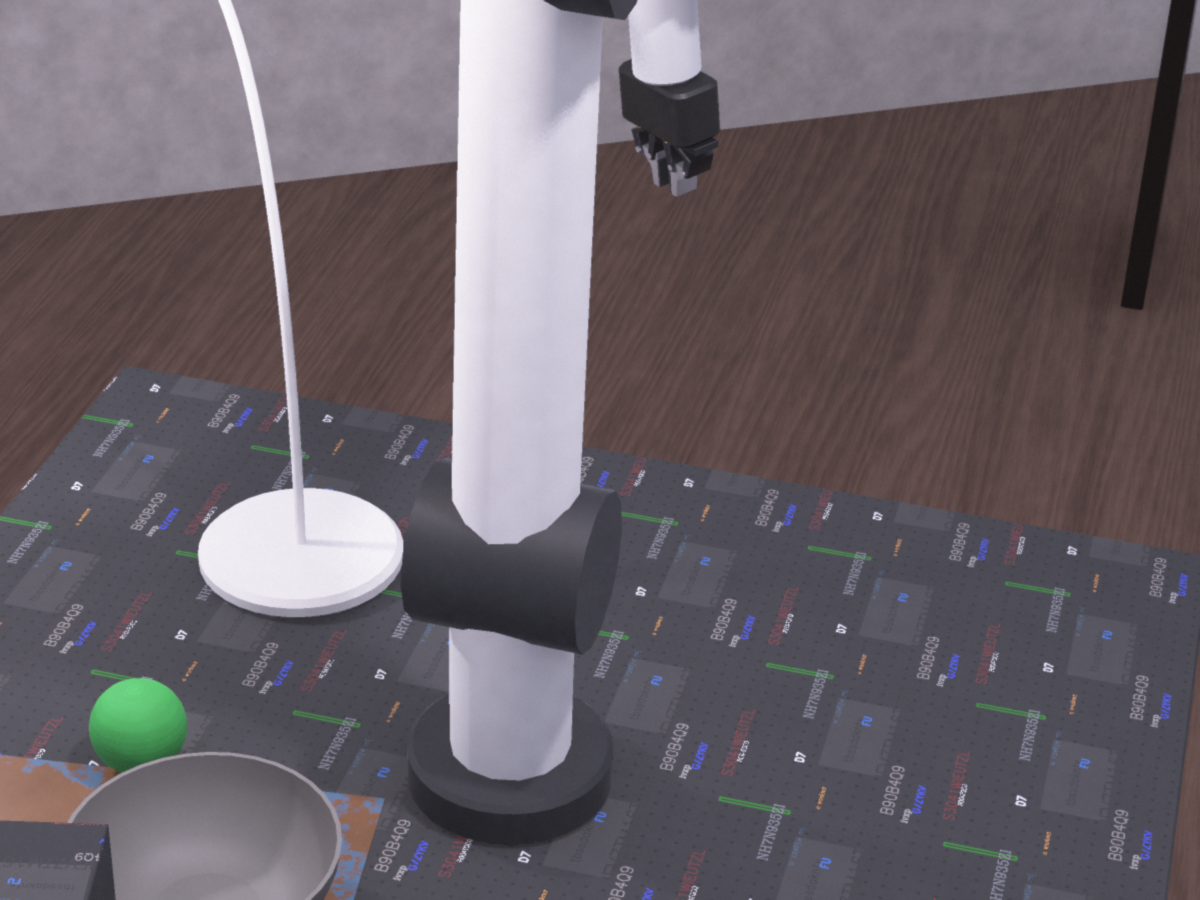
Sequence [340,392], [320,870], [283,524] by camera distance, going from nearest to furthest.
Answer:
1. [320,870]
2. [283,524]
3. [340,392]

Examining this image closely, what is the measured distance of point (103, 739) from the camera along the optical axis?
174.7cm

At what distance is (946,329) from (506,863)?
2.391m

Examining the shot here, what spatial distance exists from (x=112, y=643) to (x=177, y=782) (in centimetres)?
22.7

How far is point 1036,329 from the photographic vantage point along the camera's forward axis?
13.111 feet

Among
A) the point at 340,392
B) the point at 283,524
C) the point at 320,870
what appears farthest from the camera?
the point at 340,392

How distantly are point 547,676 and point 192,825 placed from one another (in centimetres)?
25.8

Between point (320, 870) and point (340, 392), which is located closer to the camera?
point (320, 870)

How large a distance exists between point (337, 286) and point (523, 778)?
2.378m

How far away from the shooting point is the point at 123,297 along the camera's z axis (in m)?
3.991

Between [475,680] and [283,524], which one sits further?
[283,524]

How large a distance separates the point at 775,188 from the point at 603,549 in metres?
2.755

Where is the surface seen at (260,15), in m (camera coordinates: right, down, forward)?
(-0.549, -0.702, 4.154)

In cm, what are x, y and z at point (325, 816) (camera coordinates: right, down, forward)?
(-17.9, 23.9, 167.3)

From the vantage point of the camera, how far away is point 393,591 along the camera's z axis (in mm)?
1971

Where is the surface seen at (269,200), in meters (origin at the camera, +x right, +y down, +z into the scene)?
(-0.238, -0.180, 1.853)

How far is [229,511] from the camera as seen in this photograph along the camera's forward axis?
2022 millimetres

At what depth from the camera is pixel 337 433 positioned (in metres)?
2.153

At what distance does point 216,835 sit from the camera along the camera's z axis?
1712mm

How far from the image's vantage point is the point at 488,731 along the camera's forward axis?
5.635 ft

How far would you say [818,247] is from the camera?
13.765 feet

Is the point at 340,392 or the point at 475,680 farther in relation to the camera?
the point at 340,392

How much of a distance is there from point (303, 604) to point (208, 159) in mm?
2447
